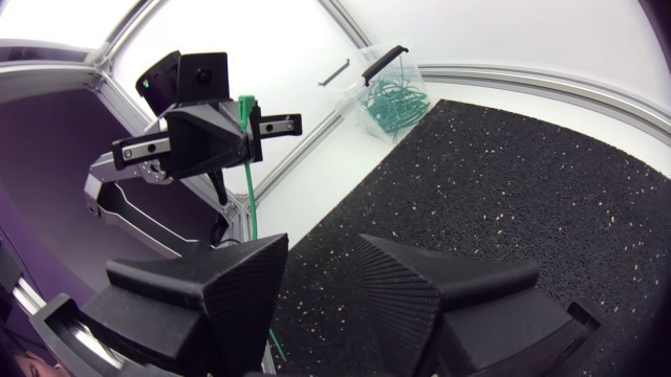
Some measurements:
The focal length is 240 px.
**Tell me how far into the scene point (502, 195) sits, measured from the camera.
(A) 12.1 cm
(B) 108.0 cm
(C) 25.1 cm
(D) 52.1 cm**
C

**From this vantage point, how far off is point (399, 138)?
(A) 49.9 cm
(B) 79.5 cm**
A

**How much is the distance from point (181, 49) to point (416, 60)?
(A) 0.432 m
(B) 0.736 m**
B

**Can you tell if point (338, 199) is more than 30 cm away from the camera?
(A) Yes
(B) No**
A

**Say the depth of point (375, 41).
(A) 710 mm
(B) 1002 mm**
A

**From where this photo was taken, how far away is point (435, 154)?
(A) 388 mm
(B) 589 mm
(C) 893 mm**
A

